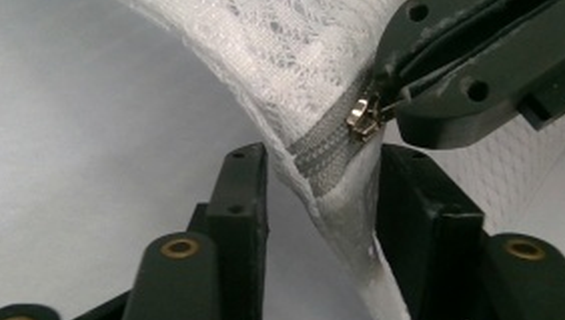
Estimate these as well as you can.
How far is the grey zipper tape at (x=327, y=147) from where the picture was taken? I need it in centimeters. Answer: Somewhere near 7.8 centimeters.
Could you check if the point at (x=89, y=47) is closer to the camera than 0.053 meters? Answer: No
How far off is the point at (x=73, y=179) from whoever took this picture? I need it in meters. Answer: It's 0.105 meters away.
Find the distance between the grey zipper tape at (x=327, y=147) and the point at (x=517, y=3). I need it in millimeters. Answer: ~38 millimeters
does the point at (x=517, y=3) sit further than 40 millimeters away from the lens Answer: Yes
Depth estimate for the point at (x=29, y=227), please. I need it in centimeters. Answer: 9.8 centimeters or so.
